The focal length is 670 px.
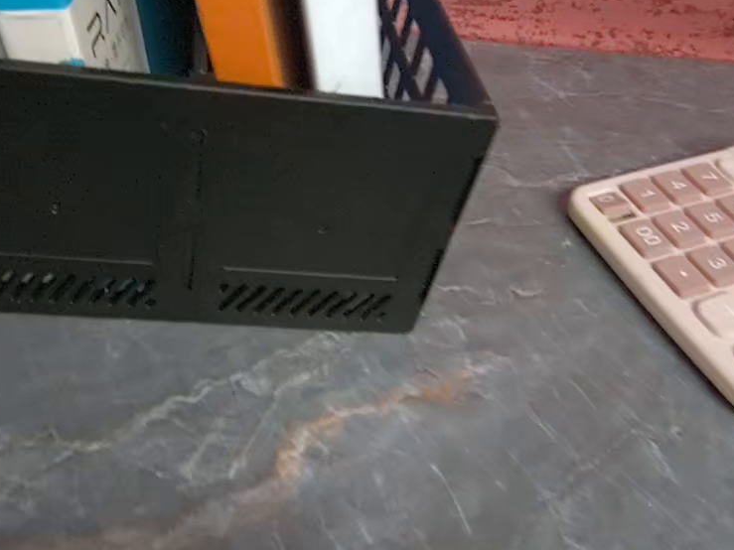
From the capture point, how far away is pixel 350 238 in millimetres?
216

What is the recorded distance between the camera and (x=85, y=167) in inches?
7.12

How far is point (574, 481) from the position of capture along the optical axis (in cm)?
22.9

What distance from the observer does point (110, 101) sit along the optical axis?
0.169 m

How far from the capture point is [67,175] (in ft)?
0.596

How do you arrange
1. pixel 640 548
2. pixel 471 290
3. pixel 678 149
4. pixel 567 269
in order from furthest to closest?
pixel 678 149 > pixel 567 269 > pixel 471 290 > pixel 640 548

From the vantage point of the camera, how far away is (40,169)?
17.9 centimetres

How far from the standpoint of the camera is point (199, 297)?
223mm

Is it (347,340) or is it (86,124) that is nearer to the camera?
(86,124)

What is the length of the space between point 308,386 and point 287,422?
0.016m

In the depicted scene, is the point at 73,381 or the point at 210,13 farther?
the point at 73,381

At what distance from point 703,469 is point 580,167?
16.1cm

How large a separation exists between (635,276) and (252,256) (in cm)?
16.6

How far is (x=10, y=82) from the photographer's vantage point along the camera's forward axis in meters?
0.160

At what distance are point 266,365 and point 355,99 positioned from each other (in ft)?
0.299

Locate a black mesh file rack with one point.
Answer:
(39,191)

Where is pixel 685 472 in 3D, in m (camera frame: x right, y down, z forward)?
(0.103, 0.062, 0.244)

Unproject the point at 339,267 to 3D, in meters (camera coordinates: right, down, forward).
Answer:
(-0.011, -0.002, 0.224)
